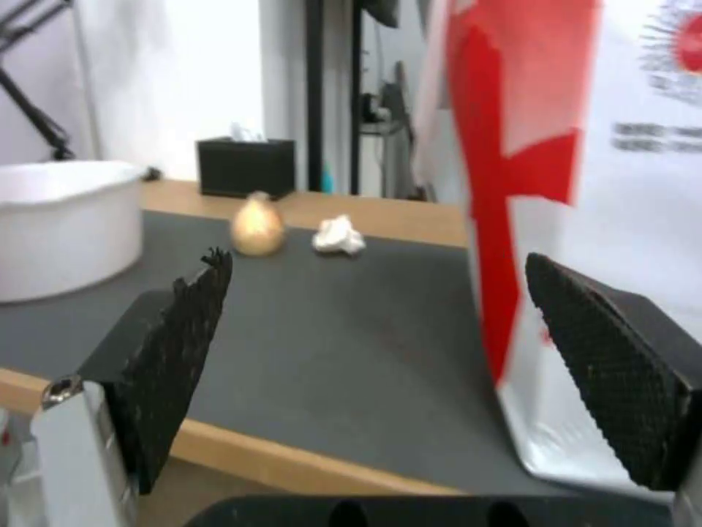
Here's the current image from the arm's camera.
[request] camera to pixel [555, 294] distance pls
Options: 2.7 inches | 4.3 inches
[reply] 4.3 inches
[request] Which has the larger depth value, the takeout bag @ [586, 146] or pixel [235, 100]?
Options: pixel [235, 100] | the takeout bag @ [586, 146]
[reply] pixel [235, 100]
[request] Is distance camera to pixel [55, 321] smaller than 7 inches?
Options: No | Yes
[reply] No
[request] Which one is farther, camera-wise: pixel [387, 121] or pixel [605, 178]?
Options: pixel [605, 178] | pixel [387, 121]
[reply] pixel [387, 121]
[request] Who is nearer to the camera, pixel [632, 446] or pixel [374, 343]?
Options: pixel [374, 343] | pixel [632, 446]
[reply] pixel [632, 446]
